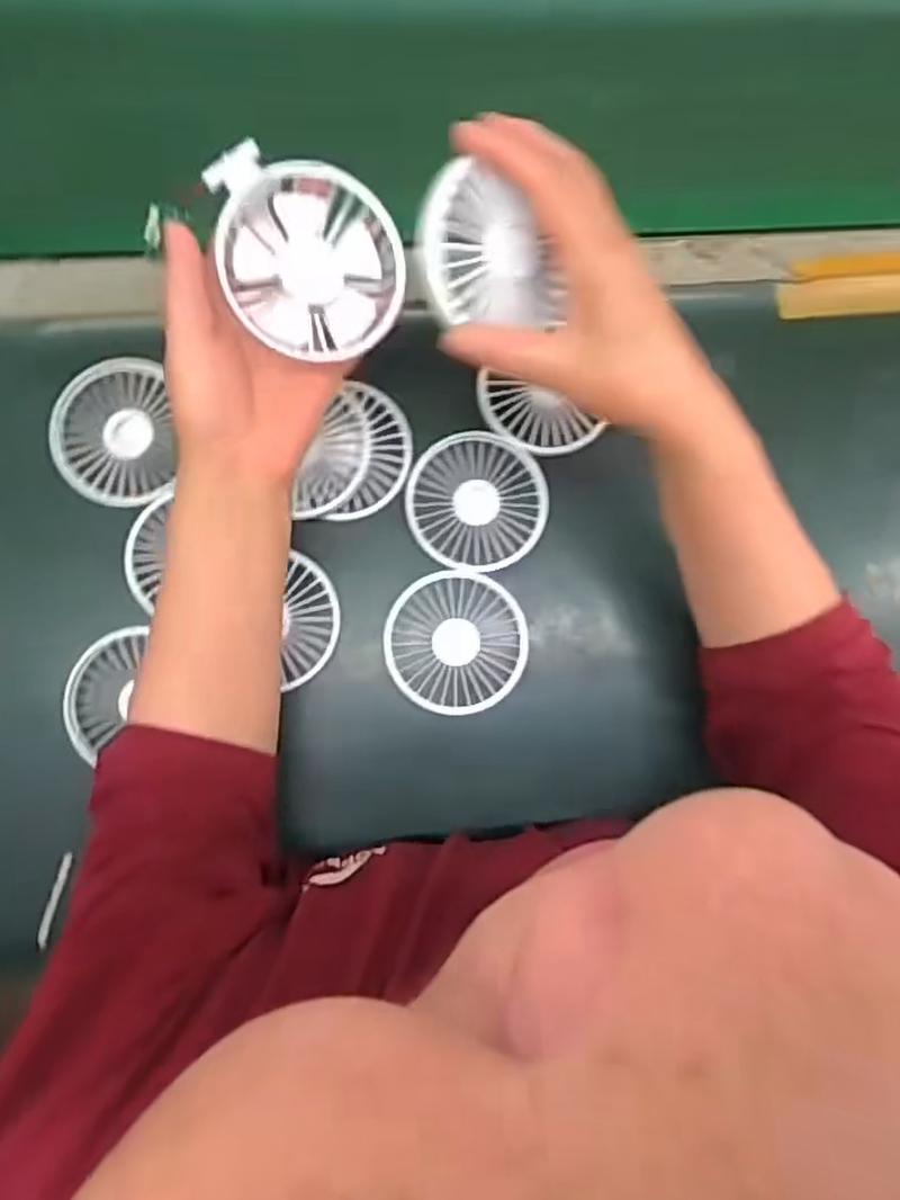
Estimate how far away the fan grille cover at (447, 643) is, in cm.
49.1
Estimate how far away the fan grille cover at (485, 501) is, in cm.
49.8
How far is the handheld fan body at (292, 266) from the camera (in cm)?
39.4
